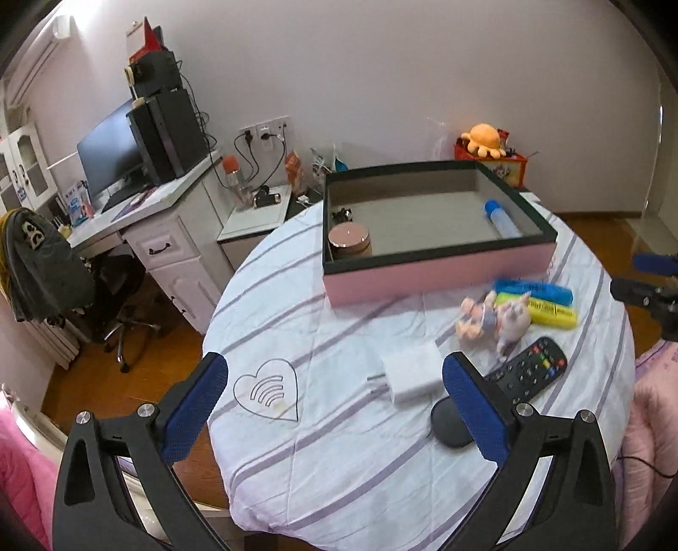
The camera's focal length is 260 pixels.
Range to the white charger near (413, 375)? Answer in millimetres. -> 189 mm
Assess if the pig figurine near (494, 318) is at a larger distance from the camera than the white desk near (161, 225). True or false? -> false
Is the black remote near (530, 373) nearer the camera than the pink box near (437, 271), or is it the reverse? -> the black remote
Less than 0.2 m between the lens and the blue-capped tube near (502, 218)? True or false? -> false
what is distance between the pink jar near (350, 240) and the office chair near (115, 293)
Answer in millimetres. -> 1326 mm
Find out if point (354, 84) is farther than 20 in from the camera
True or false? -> true
